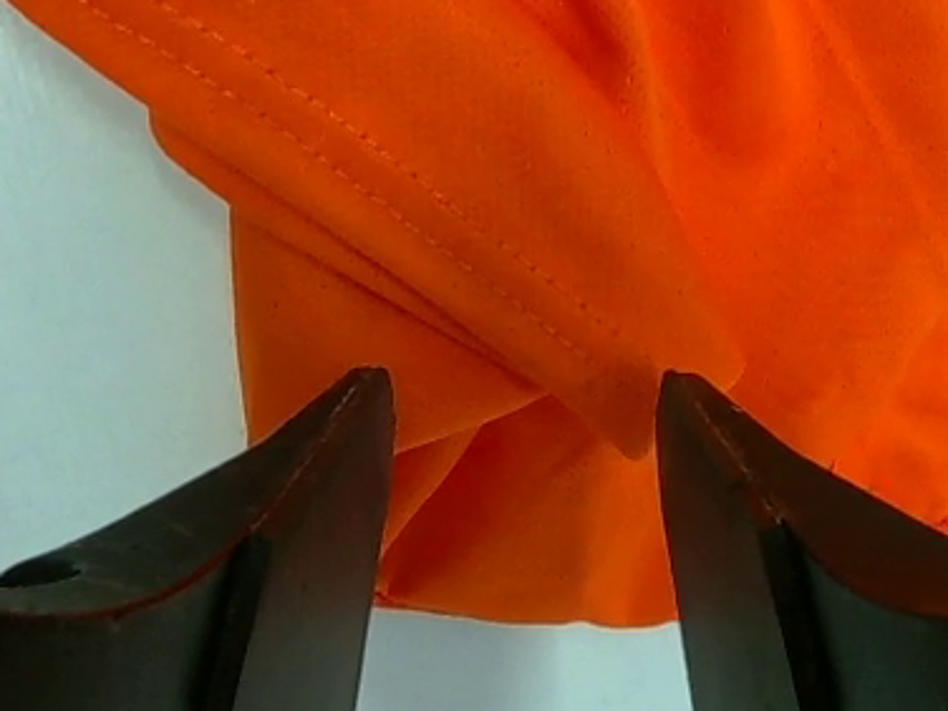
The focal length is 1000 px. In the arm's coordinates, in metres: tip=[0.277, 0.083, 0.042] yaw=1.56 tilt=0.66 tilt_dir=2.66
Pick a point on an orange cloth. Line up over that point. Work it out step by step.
Orange cloth: at (828, 31)
Spot straight below the gripper: (492, 358)
Error right in the image: about 0.076 m
Error up in the image: about 0.049 m
Image right, in the arm's axes = (cos(yaw), sin(yaw)) = (cos(1.56), sin(1.56)) = (0.011, 1.000)
Image up, in the arm's axes = (-sin(yaw), cos(yaw)) = (-1.000, 0.011)
Move = error right * image right + error up * image up = 0.076 * (0.011, 1.000) + 0.049 * (-1.000, 0.011) = (-0.048, 0.077) m
Target = tip + move = (0.277, 0.083) + (-0.048, 0.077) = (0.229, 0.160) m
Distance to move = sqrt((-0.048)^2 + 0.077^2) = 0.091 m
Lined up already (within 0.02 m)? 0.091 >= 0.02, so no
